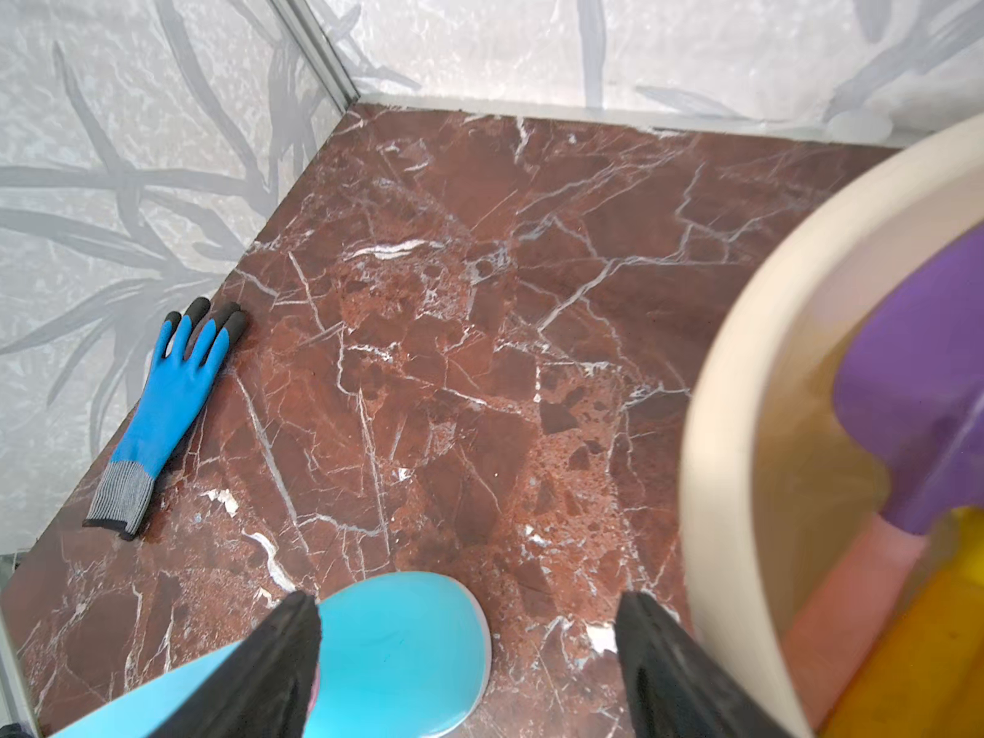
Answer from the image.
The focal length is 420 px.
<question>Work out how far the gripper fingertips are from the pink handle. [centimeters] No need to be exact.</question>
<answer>17 cm.</answer>
